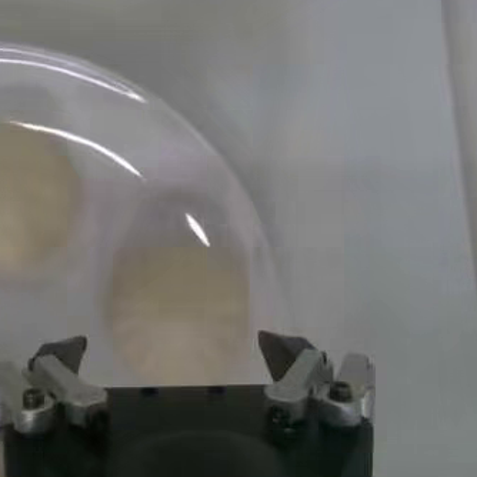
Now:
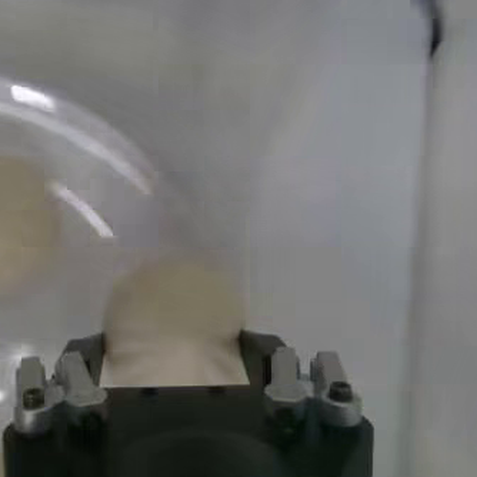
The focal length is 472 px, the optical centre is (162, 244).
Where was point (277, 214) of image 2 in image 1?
[310, 142]
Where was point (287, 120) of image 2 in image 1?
[301, 43]
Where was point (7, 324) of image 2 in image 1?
[46, 303]
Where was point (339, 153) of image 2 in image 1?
[362, 68]
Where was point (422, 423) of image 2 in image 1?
out of view
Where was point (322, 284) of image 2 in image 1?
[373, 209]
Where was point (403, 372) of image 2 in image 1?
out of view
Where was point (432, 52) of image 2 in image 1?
out of view
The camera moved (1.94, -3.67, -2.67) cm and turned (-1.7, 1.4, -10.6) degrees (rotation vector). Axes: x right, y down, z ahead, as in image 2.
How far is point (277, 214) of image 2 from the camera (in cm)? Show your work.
In image 1: (310, 142)
Lens distortion: small
With the camera's turn undone = (310, 142) rotated by (1.7, -1.4, 10.6) degrees = (316, 156)
Disparity in y = 156 - 214 = -58 px
Pixels from centre = 156 - 244 = -88 px
Depth = (focal length * move down - pixels from centre * move ahead) / disparity = (472 * (-3.67) - (-88) * (-2.67)) / (-58) = (-1732.24 - 234.96) / (-58) = -1967.2 / (-58) = 33.9 cm
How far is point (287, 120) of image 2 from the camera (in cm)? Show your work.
In image 1: (301, 43)
Lens distortion: small
With the camera's turn undone = (301, 43) rotated by (1.7, -1.4, 10.6) degrees = (326, 56)
Disparity in y = 56 - 120 = -64 px
Pixels from centre = 56 - 244 = -188 px
Depth = (focal length * move down - pixels from centre * move ahead) / disparity = (472 * (-3.67) - (-188) * (-2.67)) / (-64) = (-1732.24 - 501.96) / (-64) = -2234.2 / (-64) = 34.9 cm
